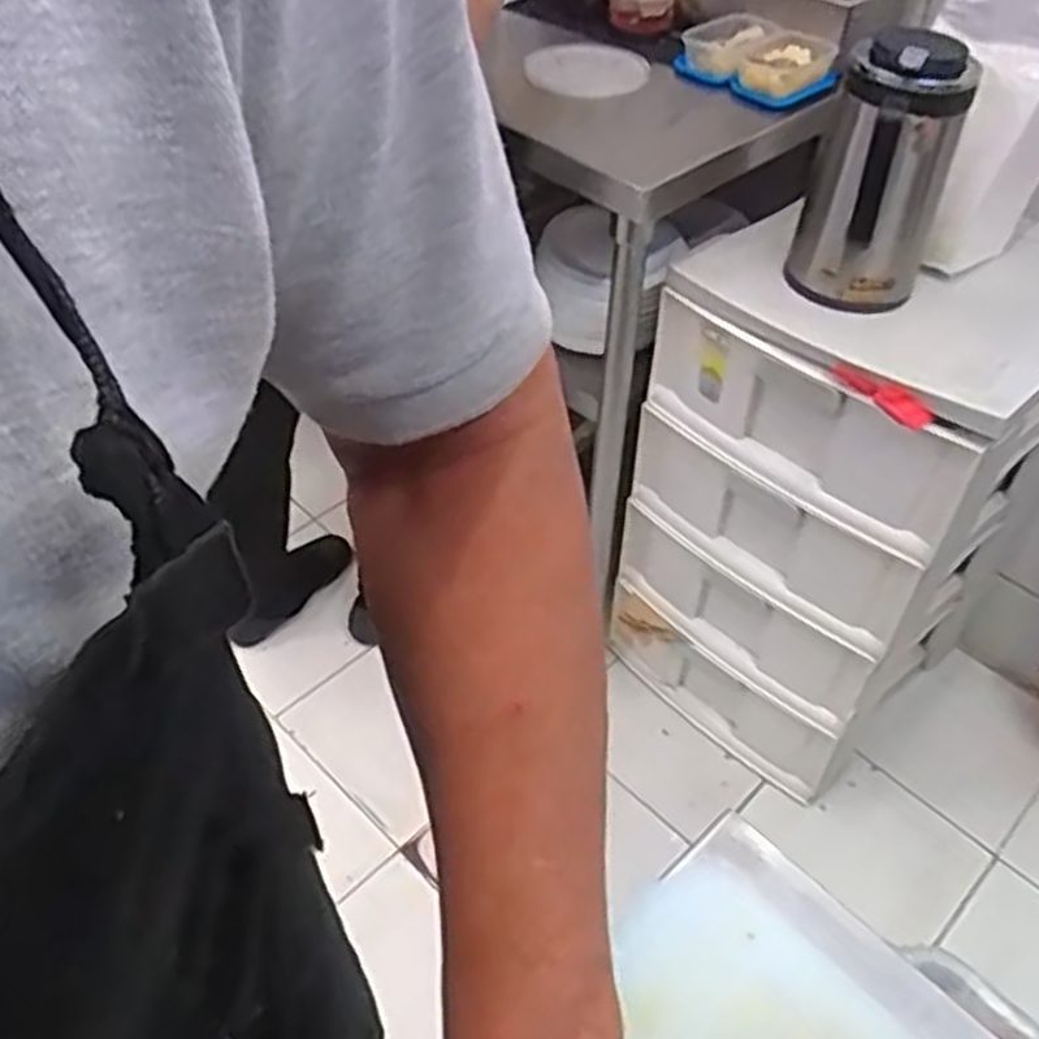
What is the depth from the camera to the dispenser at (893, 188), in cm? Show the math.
Edges: (926, 29), (837, 310)
Physical size parallel to the image plane ≈ 30.5 cm
Size in the image = sqrt((926 - 837)^2 + (310 - 29)^2) = 295 px
Focal length ≈ 980 px
Depth = focal length * physical size / size in the image = 980 * 30.5 / 295 = 101.3 cm
